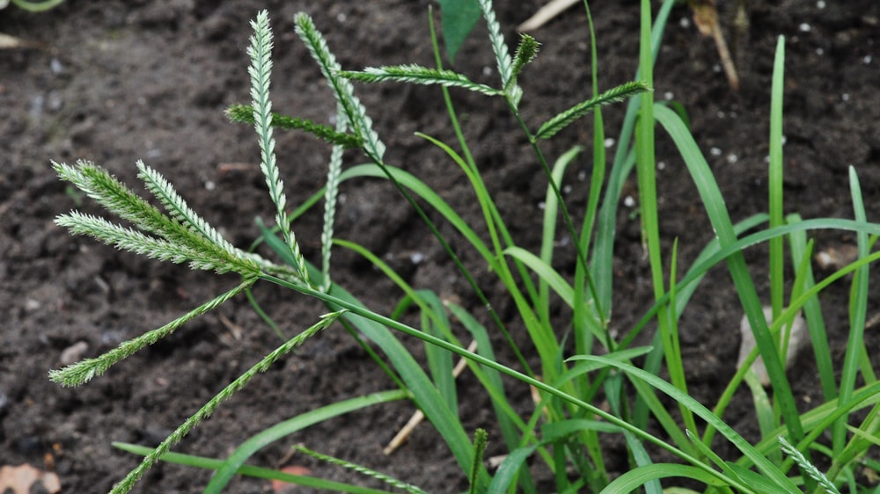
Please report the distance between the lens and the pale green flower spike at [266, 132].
326mm
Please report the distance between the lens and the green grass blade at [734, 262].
405mm
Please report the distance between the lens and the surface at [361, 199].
595mm
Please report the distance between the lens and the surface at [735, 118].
582mm
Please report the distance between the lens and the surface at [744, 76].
591mm
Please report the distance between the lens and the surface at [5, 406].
523mm
